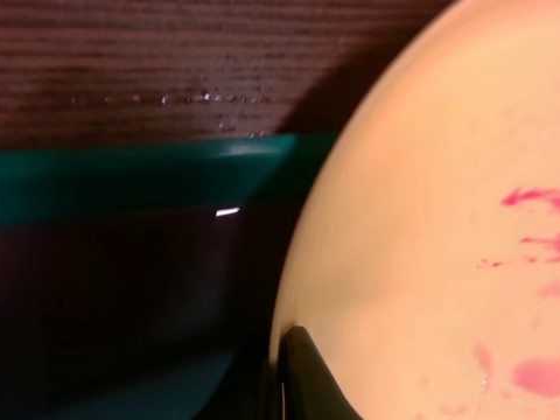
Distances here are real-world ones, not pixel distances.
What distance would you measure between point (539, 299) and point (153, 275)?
0.381 ft

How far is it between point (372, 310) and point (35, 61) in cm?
10.2

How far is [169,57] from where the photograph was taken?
0.312 feet

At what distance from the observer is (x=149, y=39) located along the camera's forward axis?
0.094 m

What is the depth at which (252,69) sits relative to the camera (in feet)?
0.332

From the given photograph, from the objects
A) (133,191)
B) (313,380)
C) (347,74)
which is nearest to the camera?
(313,380)

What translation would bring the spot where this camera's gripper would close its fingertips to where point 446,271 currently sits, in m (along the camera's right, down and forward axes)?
(0.048, -0.017, 0.011)

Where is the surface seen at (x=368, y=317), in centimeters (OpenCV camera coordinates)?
(2.3, 2.8, 10.0)

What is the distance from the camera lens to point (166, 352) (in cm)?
9.2

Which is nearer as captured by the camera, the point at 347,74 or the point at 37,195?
the point at 37,195

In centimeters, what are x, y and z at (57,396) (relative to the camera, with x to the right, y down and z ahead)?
(-5.2, 4.3, 8.6)

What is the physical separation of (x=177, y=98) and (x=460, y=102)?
7.2 centimetres

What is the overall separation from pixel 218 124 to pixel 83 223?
41 millimetres

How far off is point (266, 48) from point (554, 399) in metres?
0.147

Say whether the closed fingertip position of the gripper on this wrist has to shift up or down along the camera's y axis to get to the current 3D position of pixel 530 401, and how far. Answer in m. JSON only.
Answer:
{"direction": "down", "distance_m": 0.029}

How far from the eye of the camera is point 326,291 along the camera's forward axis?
3.72 inches

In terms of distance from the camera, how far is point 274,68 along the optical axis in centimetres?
10.3

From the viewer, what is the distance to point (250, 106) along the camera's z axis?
0.101m

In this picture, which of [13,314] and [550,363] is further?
[550,363]

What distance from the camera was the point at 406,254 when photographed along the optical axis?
0.101m

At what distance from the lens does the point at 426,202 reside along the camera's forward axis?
3.93 inches

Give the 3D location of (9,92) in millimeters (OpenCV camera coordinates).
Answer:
(-62, -27, 86)

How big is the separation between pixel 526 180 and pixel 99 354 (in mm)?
123

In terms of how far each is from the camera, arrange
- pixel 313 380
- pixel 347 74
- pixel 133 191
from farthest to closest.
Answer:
pixel 347 74 → pixel 133 191 → pixel 313 380

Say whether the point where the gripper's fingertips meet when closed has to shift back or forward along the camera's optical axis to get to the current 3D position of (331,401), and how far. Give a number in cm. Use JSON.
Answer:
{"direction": "back", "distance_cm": 3.6}

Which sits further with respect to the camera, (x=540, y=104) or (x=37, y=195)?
(x=540, y=104)

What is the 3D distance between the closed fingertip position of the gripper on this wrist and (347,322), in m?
0.020
